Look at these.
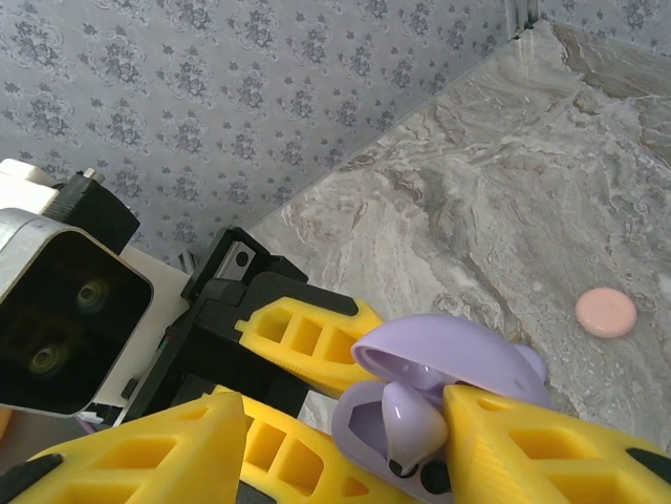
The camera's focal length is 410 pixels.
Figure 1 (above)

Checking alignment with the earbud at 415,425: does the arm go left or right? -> right
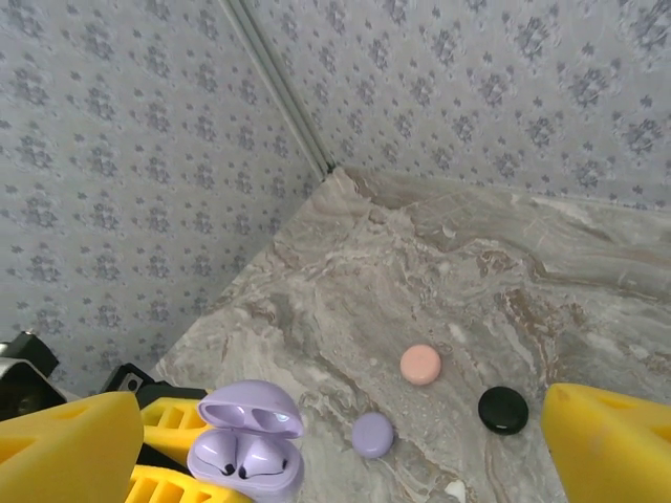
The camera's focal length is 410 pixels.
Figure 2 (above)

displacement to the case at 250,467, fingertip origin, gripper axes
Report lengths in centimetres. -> 3.4 to the left, then 6.7 down, then 3.3 forward
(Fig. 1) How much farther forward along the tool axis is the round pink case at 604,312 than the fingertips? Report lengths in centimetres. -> 25.2
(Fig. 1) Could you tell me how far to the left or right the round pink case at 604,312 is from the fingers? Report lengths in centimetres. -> 25.1 to the right
